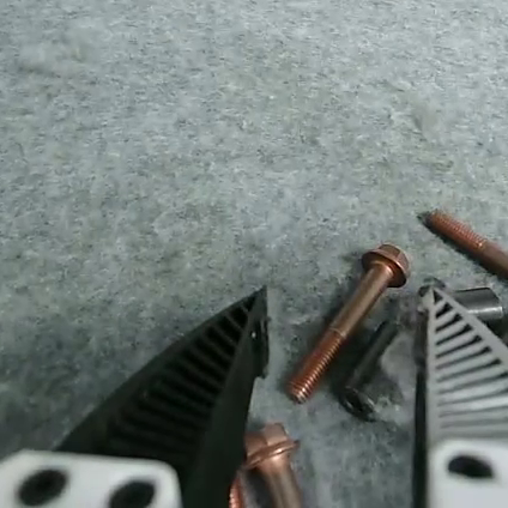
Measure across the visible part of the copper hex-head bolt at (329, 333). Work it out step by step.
True size: about 6.9 cm
Opposite edges: (288, 383), (399, 251)
Apparent size = sqrt((399 - 288)^2 + (383 - 251)^2) = 172 px
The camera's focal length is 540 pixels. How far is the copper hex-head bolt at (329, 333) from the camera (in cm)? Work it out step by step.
Depth = focal length * true size / apparent size = 540 * 6.9 / 172 = 21.7 cm
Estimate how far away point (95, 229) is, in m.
0.219
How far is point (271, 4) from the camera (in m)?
0.349
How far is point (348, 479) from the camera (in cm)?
17.6
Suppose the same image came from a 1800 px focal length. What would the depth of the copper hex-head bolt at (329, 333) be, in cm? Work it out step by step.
Depth = focal length * true size / apparent size = 1800 * 6.9 / 172 = 72.2 cm
